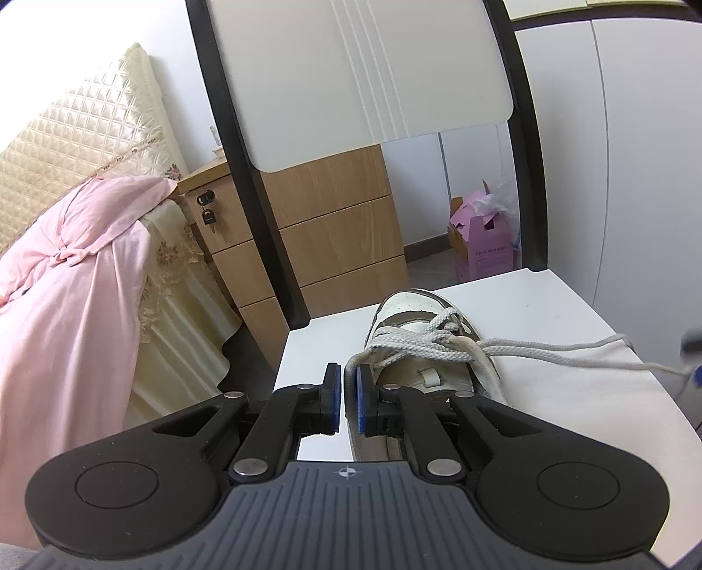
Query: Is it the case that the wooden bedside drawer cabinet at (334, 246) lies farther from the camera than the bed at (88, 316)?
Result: Yes.
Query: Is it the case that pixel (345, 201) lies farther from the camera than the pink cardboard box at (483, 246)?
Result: No.
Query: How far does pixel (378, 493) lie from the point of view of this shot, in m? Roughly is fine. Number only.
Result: 0.05
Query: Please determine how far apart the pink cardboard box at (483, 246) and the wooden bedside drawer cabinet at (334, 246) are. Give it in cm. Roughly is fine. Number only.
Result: 38
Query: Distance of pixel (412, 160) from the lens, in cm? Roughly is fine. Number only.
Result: 106
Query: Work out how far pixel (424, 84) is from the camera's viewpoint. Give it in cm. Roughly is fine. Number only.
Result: 28
